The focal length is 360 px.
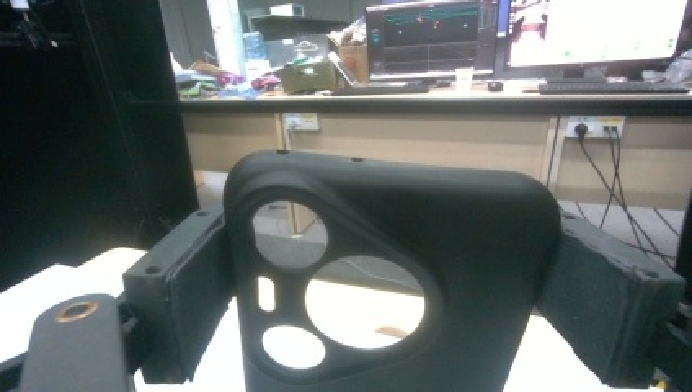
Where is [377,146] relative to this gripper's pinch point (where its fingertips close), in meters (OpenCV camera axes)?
(0.137, -0.235, 1.509)

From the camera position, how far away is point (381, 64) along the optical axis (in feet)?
5.902

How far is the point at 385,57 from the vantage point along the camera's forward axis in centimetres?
177.8

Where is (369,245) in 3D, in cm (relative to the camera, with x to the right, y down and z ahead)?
(0.5, 1.1, 8.0)

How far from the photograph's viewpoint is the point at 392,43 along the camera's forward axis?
1.738 m

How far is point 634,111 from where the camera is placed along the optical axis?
0.933 m

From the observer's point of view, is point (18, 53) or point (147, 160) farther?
point (147, 160)

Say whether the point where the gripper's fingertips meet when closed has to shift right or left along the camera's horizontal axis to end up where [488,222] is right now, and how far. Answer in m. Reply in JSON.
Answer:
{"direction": "right", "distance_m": 0.022}

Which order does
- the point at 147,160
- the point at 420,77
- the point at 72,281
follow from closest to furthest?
1. the point at 72,281
2. the point at 147,160
3. the point at 420,77

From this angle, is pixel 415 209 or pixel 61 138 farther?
pixel 61 138

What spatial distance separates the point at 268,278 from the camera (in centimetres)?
8.7

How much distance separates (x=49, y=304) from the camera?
0.476 m

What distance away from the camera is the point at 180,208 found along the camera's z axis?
1493 mm

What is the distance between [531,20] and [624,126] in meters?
0.612

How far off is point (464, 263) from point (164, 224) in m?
1.702

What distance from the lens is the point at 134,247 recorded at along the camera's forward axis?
4.945 ft

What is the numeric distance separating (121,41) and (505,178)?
61.50 inches

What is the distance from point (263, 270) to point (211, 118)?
191.3cm

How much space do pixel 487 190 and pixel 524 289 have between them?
26 millimetres

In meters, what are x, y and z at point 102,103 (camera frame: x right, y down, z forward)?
(-0.917, -0.348, 1.324)

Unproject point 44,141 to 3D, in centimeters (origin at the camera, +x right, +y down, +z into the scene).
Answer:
(-102.9, -18.8, 120.3)

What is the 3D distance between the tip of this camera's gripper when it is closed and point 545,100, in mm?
1118

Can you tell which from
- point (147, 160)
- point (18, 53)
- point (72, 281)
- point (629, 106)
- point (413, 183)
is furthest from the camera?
point (147, 160)

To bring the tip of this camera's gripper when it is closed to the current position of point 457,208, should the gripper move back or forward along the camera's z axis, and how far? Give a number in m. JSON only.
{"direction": "back", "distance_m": 0.035}

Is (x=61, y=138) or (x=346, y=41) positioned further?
(x=346, y=41)

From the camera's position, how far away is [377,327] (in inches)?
16.59

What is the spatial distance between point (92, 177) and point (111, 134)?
186 mm
